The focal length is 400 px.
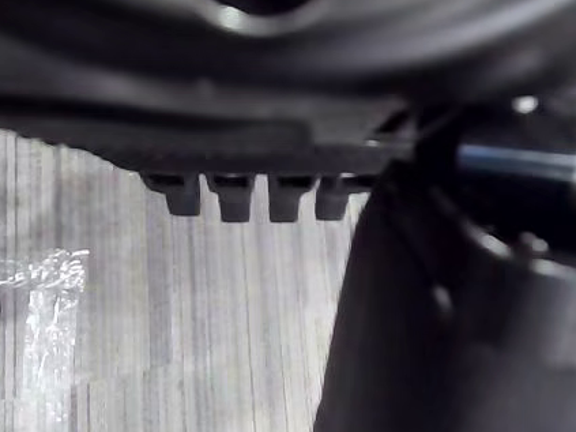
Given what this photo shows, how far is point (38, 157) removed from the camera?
0.585 m

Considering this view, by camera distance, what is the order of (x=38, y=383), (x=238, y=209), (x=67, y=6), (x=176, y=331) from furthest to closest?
(x=176, y=331), (x=38, y=383), (x=238, y=209), (x=67, y=6)

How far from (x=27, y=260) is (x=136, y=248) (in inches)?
5.75

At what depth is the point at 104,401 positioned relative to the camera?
56.9cm

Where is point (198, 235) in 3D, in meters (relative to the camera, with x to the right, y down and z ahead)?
(-0.152, 0.035, 0.677)

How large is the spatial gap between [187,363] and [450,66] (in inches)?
26.29

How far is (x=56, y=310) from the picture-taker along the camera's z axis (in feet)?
1.797

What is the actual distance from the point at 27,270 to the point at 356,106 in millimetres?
614

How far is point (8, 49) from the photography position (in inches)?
1.77

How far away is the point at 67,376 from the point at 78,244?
184 millimetres

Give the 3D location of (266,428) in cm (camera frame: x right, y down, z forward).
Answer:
(-3.8, 36.7, 69.0)

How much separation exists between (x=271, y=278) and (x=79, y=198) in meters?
0.346

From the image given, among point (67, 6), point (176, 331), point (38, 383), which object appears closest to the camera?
point (67, 6)

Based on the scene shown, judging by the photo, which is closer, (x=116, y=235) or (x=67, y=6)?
(x=67, y=6)

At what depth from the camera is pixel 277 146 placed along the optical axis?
0.064 m

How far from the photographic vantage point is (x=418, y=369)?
52 mm

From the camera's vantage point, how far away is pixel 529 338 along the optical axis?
46 millimetres

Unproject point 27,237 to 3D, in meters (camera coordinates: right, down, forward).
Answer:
(-0.372, 0.033, 0.564)

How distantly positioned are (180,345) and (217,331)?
65mm

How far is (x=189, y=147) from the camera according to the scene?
6.5cm

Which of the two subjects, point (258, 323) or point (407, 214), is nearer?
point (407, 214)

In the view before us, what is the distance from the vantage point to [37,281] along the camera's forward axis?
1.775 ft

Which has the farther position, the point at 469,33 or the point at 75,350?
the point at 75,350
